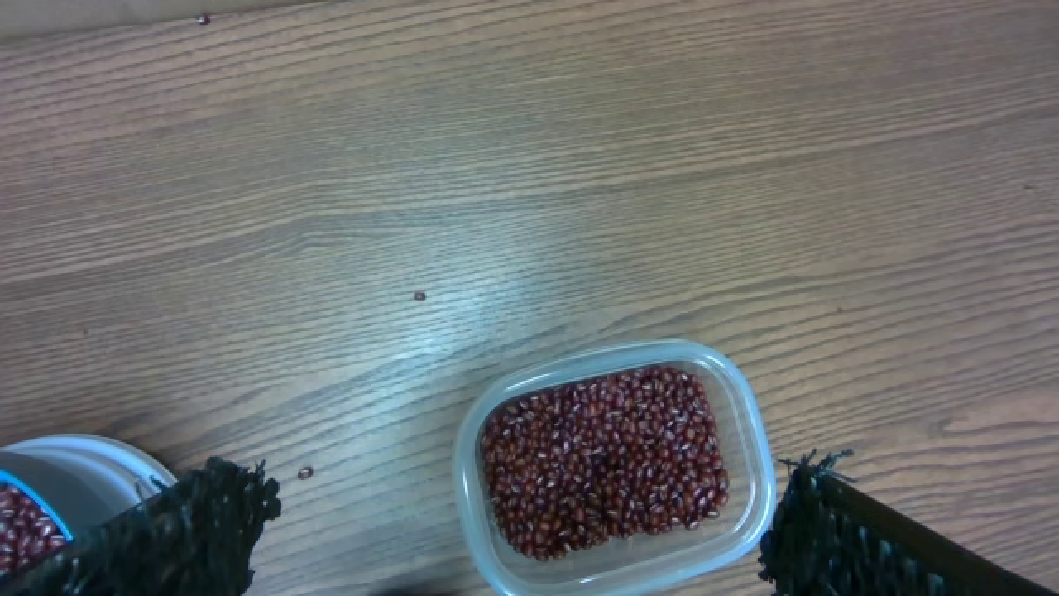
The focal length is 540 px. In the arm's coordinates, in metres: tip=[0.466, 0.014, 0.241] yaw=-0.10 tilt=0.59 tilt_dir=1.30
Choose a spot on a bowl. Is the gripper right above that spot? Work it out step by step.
Bowl: pixel (634, 565)
Where the gripper would land: (485, 417)
Gap right in the image ~ 0.078 m
Gap up in the image ~ -0.075 m
Image right, in the arm's axes = (cos(yaw), sin(yaw)) = (cos(-0.10), sin(-0.10)) = (0.995, -0.100)
Image up, in the arm's axes = (-sin(yaw), cos(yaw)) = (0.100, 0.995)
Move = gap right * image right + gap up * image up = 0.078 * (0.995, -0.100) + (-0.075) * (0.100, 0.995) = (0.070, -0.082) m
Target = tip + move = (0.466, 0.014) + (0.070, -0.082) = (0.536, -0.068) m
Distance to move = sqrt(0.070**2 + (-0.082)**2) = 0.108 m
Lined up (within 0.02 m)? 0.108 >= 0.02, so no
